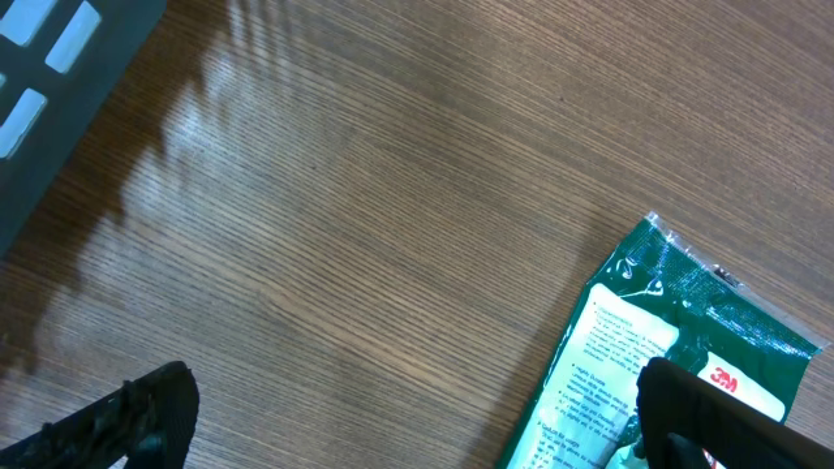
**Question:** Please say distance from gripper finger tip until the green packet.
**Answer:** 7.5 in.

